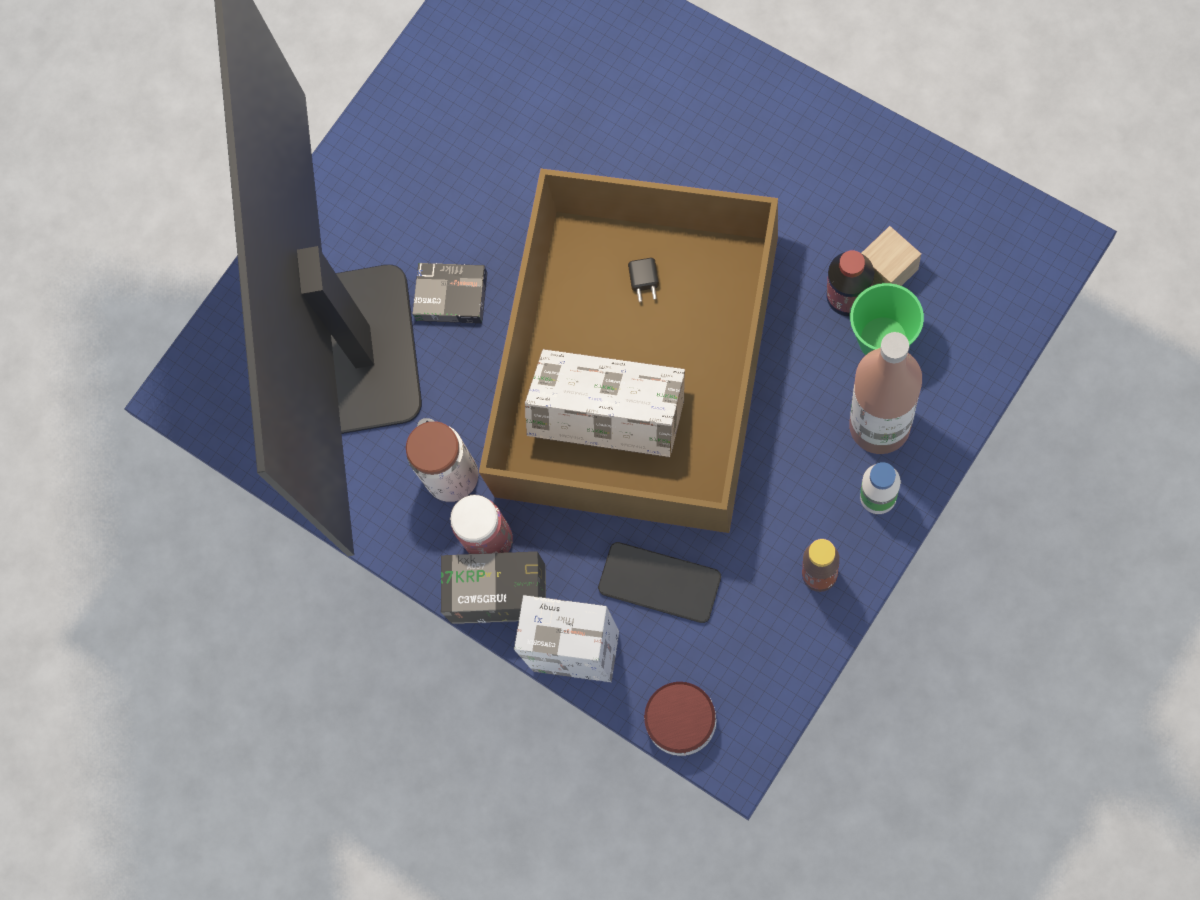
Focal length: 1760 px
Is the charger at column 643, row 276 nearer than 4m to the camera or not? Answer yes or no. Yes
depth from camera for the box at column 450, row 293 2.3m
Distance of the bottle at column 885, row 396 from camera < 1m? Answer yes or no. No
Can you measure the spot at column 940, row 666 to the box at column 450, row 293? 1.0m
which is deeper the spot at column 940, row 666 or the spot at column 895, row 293 The spot at column 940, row 666
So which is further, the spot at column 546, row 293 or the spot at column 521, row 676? The spot at column 521, row 676
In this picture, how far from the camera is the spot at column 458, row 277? 2.3m
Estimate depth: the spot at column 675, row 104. 2.3m
